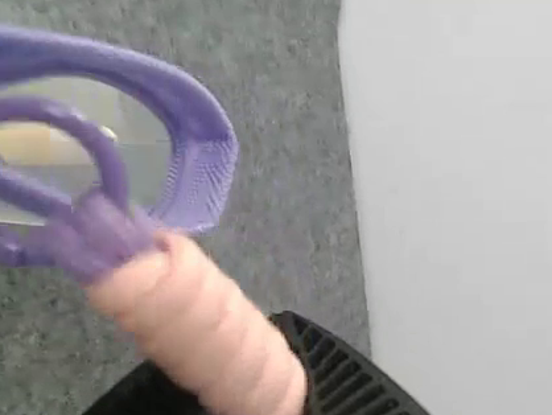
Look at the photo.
- viewer distance to the surface at (221, 333): 88 millimeters
- depth reading for the surface at (79, 237): 81 millimeters
- est. distance the surface at (209, 414) to the surface at (398, 139): 381 millimeters
- the surface at (258, 91) to the surface at (301, 0) straight line: 88 millimeters
- distance between the surface at (456, 250) and the surface at (221, 333): 366 millimeters
- farther-by the surface at (258, 91) vs the surface at (209, 414): 327 millimeters
